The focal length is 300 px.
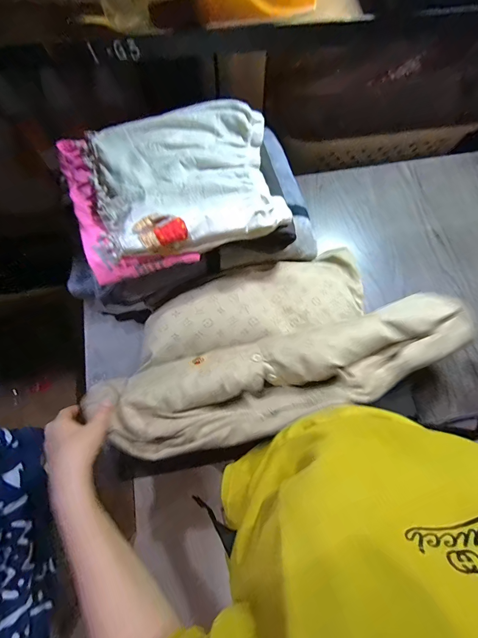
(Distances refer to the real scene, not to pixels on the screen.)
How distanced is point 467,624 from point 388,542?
0.160 feet

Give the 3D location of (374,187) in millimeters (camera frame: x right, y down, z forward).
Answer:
(327, -317, 739)

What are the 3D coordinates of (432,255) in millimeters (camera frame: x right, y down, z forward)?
(440, -144, 692)

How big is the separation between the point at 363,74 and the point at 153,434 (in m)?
1.081

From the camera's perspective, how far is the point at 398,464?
0.901ft

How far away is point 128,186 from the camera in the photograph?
0.493 metres

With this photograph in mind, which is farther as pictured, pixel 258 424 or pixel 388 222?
pixel 388 222

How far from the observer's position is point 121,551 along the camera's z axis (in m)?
0.344

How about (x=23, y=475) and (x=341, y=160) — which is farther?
(x=341, y=160)

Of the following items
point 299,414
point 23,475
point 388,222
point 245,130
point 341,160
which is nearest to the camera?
point 299,414

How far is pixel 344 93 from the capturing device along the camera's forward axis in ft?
3.004

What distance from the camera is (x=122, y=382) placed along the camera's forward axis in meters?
0.510

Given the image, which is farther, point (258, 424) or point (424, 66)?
point (424, 66)

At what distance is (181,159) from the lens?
0.520m

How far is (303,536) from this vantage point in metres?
0.218

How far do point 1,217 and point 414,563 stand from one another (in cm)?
117.6

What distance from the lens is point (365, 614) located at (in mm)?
168

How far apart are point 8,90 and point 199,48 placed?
52.5 centimetres

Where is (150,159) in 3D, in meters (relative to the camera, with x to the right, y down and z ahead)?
(-0.150, -0.270, 0.516)

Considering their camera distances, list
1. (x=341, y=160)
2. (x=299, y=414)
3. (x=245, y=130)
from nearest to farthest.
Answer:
1. (x=299, y=414)
2. (x=245, y=130)
3. (x=341, y=160)

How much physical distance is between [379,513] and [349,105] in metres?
1.096

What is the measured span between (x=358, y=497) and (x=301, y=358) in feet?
0.839

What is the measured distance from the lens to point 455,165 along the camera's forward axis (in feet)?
2.454
